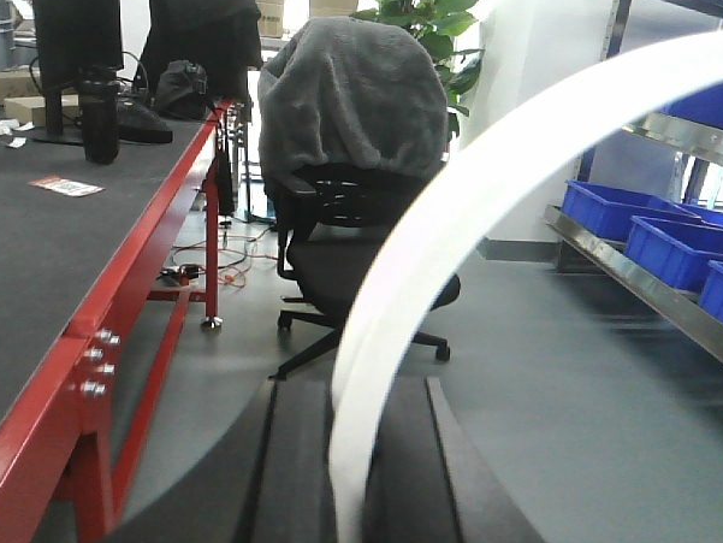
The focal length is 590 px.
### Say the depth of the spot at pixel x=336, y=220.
6.4 feet

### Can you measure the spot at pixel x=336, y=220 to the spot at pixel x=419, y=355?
1.9 feet

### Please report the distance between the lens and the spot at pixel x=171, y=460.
5.0 feet

